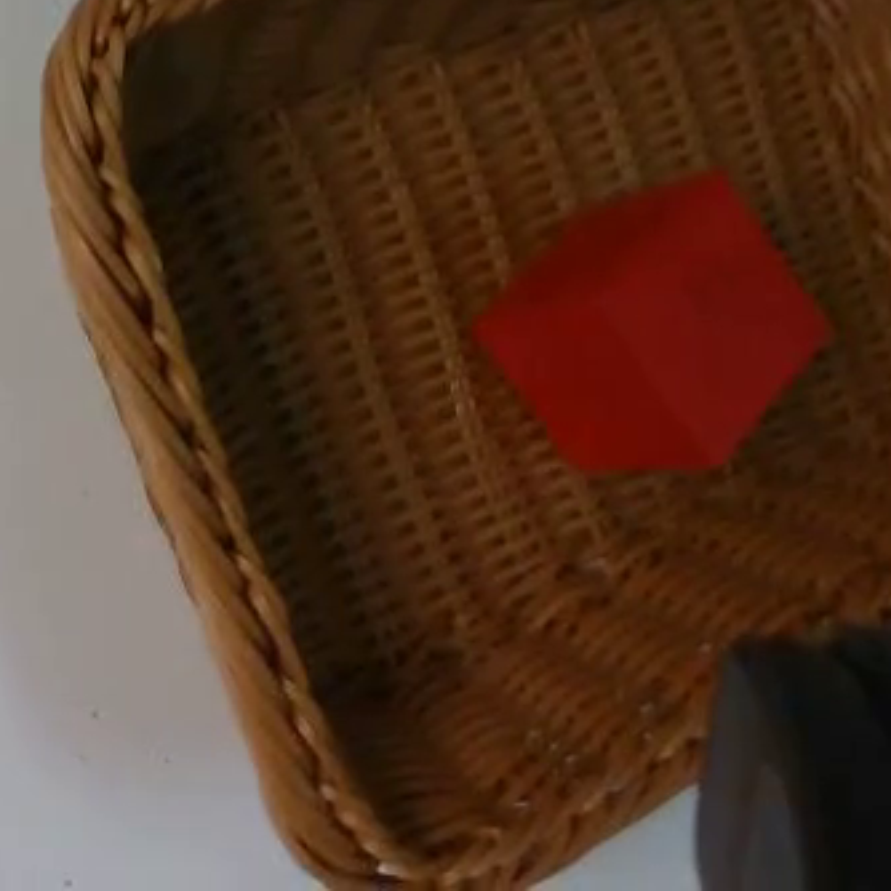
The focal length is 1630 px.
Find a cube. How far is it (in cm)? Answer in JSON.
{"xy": [657, 321], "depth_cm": 36.1}
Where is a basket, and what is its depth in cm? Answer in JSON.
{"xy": [358, 385], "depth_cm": 38.6}
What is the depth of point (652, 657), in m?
0.37
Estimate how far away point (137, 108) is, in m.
0.34
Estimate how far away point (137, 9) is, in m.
0.31
